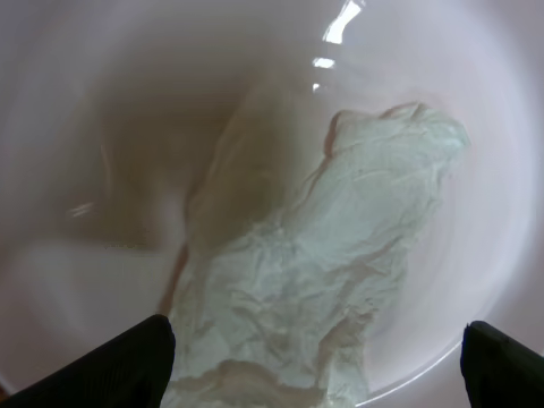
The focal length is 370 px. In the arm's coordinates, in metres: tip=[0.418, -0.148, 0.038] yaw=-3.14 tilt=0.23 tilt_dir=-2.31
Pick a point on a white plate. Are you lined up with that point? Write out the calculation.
White plate: at (495, 58)
Going straight down, the gripper lands at: (302, 277)
Gap right in the image: about 0.052 m
Gap up in the image: about 0.070 m
Image right, in the arm's axes = (cos(yaw), sin(yaw)) = (cos(-3.14), sin(-3.14)) = (-1.000, -0.002)
Image up, in the arm's axes = (-sin(yaw), cos(yaw)) = (0.002, -1.000)
Move = gap right * image right + gap up * image up = 0.052 * (-1.000, -0.002) + 0.070 * (0.002, -1.000) = (-0.052, -0.070) m
Goal = tip + move = (0.418, -0.148) + (-0.052, -0.070) = (0.366, -0.218) m
Length of the move = sqrt((-0.052)^2 + (-0.070)^2) = 0.087 m
Lined up (within 0.02 m)? 0.087 >= 0.02, so no
